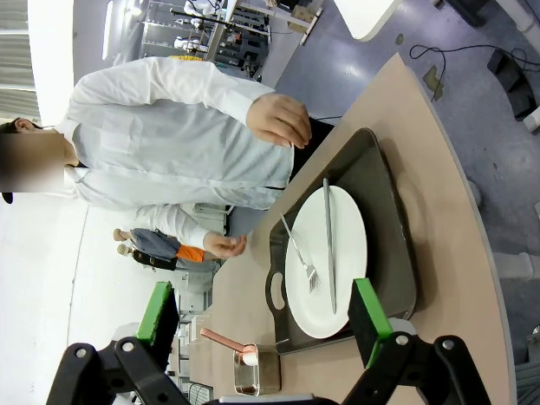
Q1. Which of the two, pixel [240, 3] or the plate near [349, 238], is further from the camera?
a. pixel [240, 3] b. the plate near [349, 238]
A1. a

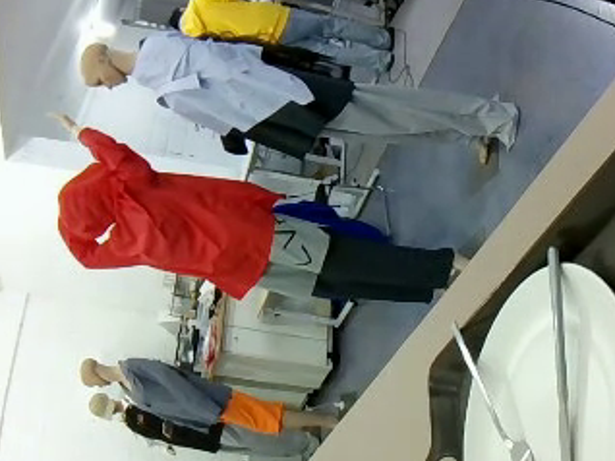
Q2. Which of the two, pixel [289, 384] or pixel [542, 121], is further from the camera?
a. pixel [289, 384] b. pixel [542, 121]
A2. a

